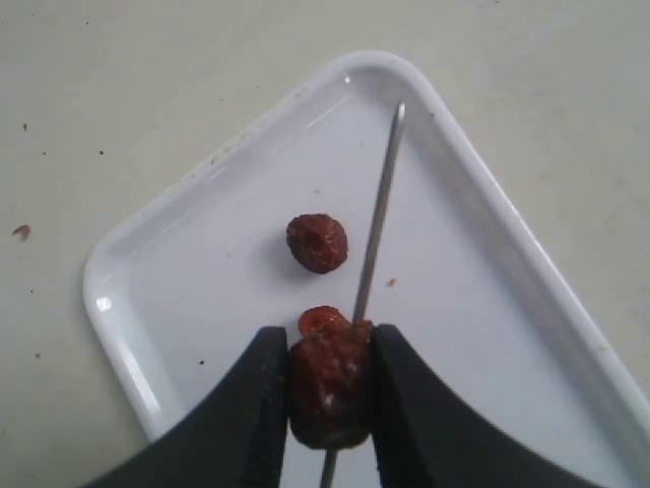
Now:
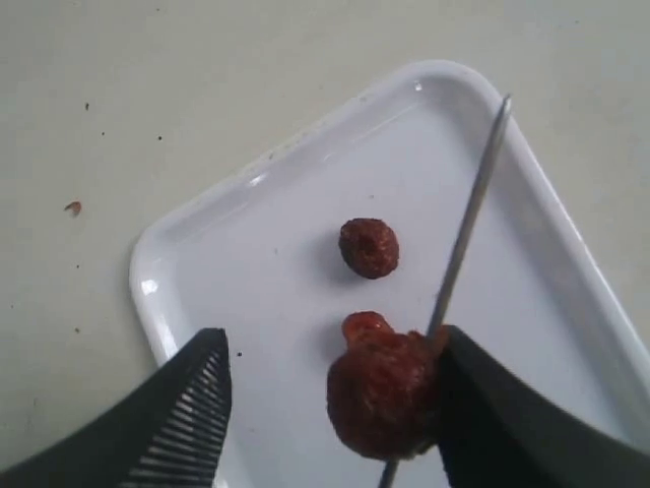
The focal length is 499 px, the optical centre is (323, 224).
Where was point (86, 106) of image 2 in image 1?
[24, 126]
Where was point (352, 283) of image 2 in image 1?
[306, 278]
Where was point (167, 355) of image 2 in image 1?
[130, 373]
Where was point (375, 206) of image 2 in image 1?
[321, 200]
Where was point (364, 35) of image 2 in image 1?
[293, 31]
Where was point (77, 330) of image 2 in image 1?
[38, 356]
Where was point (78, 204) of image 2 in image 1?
[26, 228]
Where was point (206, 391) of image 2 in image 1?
on the gripper
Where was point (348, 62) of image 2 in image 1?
[281, 59]
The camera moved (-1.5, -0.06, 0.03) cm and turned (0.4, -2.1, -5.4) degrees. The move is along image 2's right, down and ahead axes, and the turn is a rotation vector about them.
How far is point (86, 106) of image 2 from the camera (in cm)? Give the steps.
In image 1: (24, 126)
Lens distortion: small
With the camera's turn undone = (24, 126) rotated by (-0.4, 2.1, 5.4) degrees = (59, 105)
Shift in x = 59 − 86 = -27 px
Pixels from centre = 59 − 323 = -264 px
Depth = (focal length × move right − pixels from centre × move ahead) ÷ shift = (499 × (-1.5) − (-264) × 0.03) ÷ (-27) = (-748.5 − (-7.92)) ÷ (-27) = -740.58 ÷ (-27) = 27.4 cm
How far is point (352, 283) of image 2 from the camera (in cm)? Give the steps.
In image 1: (306, 278)
Lens distortion: small
With the camera's turn undone = (306, 278) rotated by (-0.4, 2.1, 5.4) degrees = (319, 281)
Shift in x = 319 − 352 = -33 px
Pixels from centre = 319 − 323 = -4 px
Depth = (focal length × move right − pixels from centre × move ahead) ÷ shift = (499 × (-1.5) − (-4) × 0.03) ÷ (-33) = (-748.5 − (-0.12)) ÷ (-33) = -748.38 ÷ (-33) = 22.7 cm
